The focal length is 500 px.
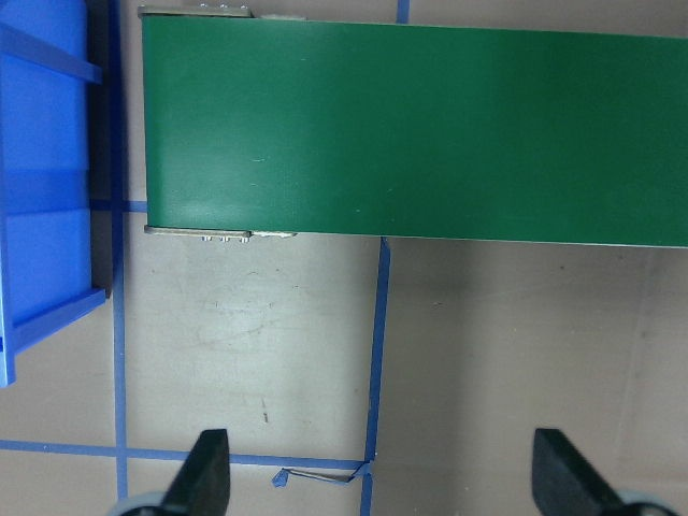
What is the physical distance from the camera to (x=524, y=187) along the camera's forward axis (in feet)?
1.212

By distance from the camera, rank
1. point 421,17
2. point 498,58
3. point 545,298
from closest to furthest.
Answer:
point 498,58 → point 421,17 → point 545,298

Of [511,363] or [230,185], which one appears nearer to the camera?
[230,185]

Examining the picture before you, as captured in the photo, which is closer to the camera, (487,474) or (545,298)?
(545,298)

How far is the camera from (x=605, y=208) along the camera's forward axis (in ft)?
1.220

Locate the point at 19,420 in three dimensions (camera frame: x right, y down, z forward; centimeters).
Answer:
(-31.3, 15.4, 47.5)

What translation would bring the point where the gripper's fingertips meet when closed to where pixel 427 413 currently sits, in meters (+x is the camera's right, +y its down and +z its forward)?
(0.064, 0.088, 0.314)

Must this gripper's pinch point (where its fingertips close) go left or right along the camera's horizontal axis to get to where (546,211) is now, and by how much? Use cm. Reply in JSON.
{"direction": "right", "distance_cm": 13.6}

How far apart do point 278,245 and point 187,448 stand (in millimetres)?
219

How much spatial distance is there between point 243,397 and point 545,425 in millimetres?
289

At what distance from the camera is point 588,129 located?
1.194 feet

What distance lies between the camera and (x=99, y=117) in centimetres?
42.7

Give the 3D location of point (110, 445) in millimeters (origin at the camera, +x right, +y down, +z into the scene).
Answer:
(-228, 179, 479)

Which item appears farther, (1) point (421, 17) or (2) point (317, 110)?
(1) point (421, 17)

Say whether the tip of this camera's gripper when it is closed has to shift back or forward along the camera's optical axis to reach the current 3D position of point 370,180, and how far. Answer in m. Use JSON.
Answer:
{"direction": "forward", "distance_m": 0.208}

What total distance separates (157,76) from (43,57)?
7.3 cm

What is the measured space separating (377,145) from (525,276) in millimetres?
191

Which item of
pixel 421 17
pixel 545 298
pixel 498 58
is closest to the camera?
pixel 498 58

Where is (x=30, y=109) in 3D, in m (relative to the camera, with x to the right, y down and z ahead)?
(-0.216, -0.103, 0.339)

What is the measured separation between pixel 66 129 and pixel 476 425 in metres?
0.439

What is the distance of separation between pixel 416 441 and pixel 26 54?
1.446ft

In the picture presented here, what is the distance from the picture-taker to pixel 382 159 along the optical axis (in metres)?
0.366

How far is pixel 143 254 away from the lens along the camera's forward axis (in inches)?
17.64

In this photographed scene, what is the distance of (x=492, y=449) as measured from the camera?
0.481m

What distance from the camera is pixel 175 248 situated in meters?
0.447

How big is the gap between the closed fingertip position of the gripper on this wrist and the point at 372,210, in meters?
0.230

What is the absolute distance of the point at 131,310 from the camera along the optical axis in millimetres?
457
